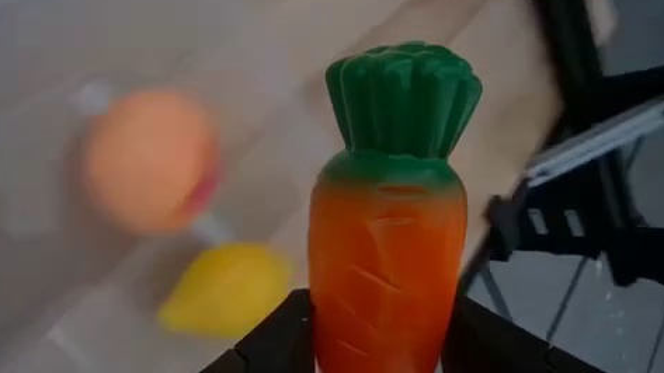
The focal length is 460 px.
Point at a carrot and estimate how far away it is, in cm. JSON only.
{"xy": [406, 87], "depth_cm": 8.0}
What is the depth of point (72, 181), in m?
0.19
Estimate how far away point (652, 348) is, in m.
3.69
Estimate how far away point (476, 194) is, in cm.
38.4
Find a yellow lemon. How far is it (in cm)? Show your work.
Pixel: (230, 289)
Opposite edges: (187, 332), (269, 249)
Size in the image = sqrt((269 - 187)^2 + (332 - 249)^2) = 117 px
Physical size ≈ 5.0 cm
Distance = focal length * physical size / size in the image = 460 * 5.0 / 117 = 19.7 cm
